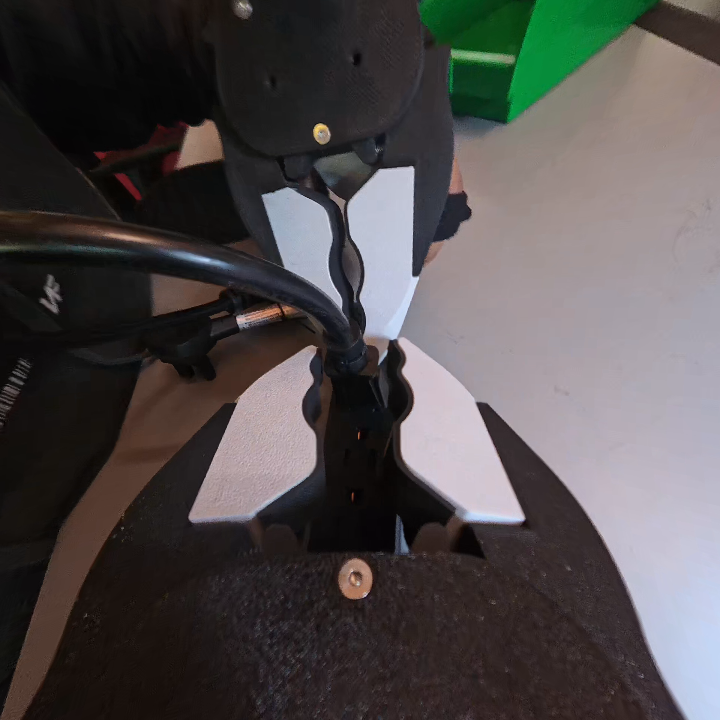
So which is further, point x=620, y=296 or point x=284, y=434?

point x=620, y=296

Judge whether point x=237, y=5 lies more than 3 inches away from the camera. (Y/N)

Y

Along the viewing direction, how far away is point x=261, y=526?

approximately 2.5 inches

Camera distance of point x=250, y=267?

approximately 2.6 inches

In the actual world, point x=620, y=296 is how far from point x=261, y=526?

approximately 8.9 inches

